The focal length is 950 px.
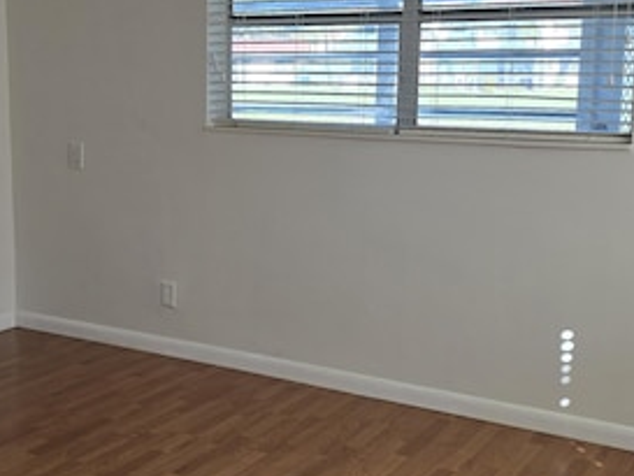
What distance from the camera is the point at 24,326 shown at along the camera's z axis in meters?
5.04

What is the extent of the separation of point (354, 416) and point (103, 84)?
6.60 ft

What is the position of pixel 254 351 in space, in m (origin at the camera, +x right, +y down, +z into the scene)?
(-0.30, 0.53, 4.42)

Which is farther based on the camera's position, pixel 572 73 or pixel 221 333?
pixel 221 333

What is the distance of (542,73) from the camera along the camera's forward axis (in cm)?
363

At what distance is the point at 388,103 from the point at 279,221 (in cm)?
73

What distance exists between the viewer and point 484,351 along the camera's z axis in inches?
153

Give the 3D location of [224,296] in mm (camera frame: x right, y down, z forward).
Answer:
(-443, 273, 4445)

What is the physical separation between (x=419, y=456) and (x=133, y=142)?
2.05 metres

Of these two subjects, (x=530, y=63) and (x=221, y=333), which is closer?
(x=530, y=63)

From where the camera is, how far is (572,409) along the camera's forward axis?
12.3ft

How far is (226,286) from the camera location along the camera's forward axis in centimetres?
443

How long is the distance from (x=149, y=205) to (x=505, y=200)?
5.72 feet

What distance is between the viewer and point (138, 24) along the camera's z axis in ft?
14.5

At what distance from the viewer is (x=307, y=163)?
4.14m

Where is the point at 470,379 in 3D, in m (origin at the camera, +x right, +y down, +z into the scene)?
(0.62, 0.58, 3.95)

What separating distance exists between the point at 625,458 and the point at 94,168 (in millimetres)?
2750

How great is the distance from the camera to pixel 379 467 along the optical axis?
3440 millimetres

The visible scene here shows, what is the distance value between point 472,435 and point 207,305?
1412 millimetres

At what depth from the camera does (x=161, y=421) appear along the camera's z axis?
3792 millimetres

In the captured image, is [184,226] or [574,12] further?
[184,226]
